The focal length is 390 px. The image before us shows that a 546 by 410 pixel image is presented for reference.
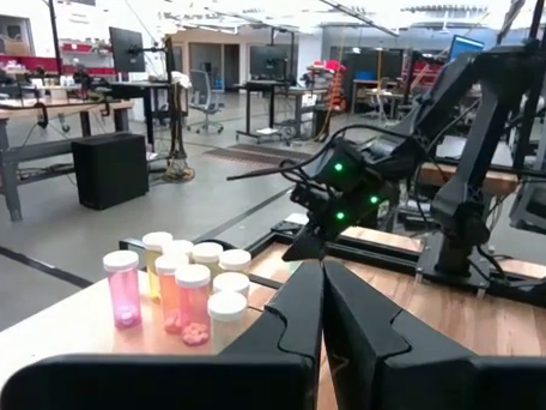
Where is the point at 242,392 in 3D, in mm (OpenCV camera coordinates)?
(-3, 17, 35)

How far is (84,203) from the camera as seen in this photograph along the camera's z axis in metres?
3.342

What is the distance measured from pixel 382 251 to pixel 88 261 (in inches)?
86.31

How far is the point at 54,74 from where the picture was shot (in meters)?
3.652

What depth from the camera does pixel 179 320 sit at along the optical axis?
1.043 ft

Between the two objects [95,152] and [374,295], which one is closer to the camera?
[374,295]

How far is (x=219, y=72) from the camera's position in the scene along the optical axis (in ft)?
18.339

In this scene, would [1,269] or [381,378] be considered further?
[1,269]

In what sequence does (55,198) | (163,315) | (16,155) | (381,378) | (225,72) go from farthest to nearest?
1. (225,72)
2. (55,198)
3. (16,155)
4. (163,315)
5. (381,378)

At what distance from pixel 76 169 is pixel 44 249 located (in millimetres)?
893

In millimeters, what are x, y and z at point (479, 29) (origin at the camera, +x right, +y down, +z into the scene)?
(2512, -2133, 4592)

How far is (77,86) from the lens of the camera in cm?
358.9

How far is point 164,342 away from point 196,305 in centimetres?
4.5

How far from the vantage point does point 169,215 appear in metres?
3.254

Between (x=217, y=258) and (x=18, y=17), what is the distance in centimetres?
543.2

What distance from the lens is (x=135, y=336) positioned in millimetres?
322

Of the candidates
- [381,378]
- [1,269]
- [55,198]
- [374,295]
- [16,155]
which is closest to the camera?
[381,378]

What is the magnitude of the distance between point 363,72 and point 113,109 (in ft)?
10.311

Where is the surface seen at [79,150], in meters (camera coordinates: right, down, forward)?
(-1.553, -0.438, 3.197)

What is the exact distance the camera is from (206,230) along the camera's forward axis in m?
2.982

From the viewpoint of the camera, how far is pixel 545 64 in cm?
54.8

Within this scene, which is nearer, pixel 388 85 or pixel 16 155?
pixel 16 155

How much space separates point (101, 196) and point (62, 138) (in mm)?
842
